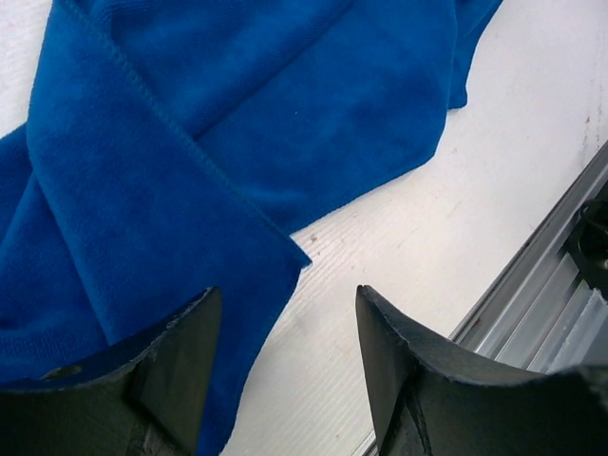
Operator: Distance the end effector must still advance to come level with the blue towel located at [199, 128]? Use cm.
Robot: Roughly 8.5 centimeters.
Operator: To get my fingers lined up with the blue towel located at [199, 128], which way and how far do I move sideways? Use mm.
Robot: Left: 48 millimeters.
